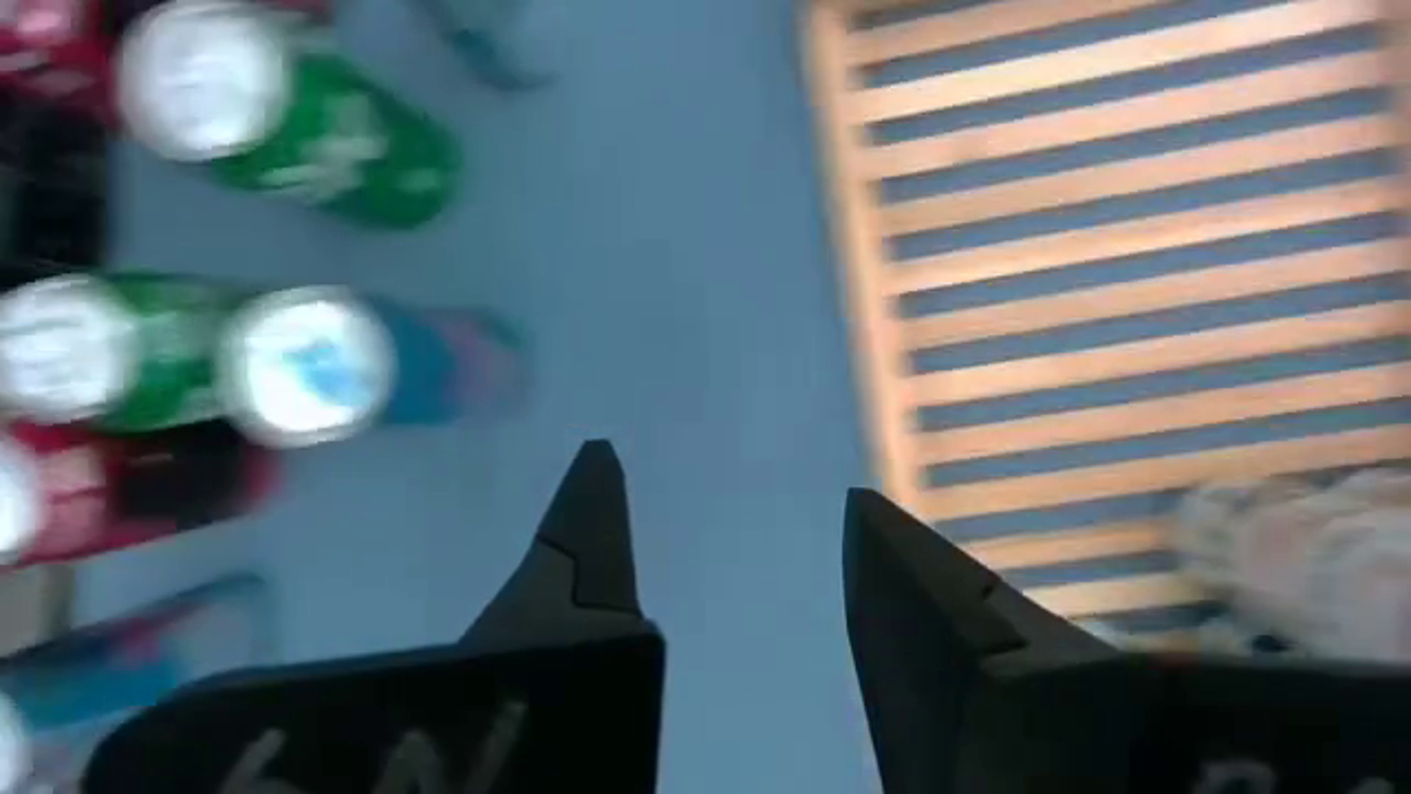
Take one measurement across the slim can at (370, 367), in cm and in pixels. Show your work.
True size ≈ 4.3 cm
Endpoints: (359, 298), (380, 424)
Apparent size = sqrt((380 - 359)^2 + (424 - 298)^2) = 128 px
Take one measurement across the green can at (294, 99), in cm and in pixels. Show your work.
True size ≈ 5.6 cm
Endpoints: (256, 190), (316, 48)
Apparent size = sqrt((316 - 256)^2 + (190 - 48)^2) = 154 px
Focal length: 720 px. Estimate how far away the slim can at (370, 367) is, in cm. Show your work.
Depth = focal length * true size / apparent size = 720 * 4.3 / 128 = 24.2 cm
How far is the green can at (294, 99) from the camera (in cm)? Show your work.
Depth = focal length * true size / apparent size = 720 * 5.6 / 154 = 26.2 cm
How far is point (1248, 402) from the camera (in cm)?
31.7
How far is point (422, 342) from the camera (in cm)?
26.0
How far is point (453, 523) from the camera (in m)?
0.369
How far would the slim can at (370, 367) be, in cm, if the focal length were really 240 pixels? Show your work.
Depth = focal length * true size / apparent size = 240 * 4.3 / 128 = 8.1 cm
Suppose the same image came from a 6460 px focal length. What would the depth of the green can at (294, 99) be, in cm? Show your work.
Depth = focal length * true size / apparent size = 6460 * 5.6 / 154 = 234.9 cm
